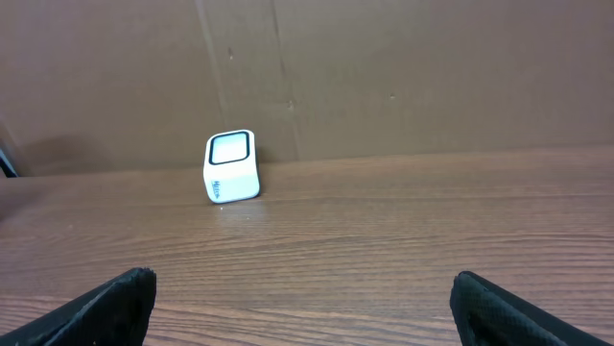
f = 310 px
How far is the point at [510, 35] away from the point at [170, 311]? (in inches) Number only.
25
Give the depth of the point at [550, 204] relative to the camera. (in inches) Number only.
16
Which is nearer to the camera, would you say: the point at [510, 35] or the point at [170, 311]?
point at [170, 311]
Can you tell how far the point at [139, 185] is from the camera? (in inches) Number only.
26
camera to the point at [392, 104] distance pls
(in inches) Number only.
23
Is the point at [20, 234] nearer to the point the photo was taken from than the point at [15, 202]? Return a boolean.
true
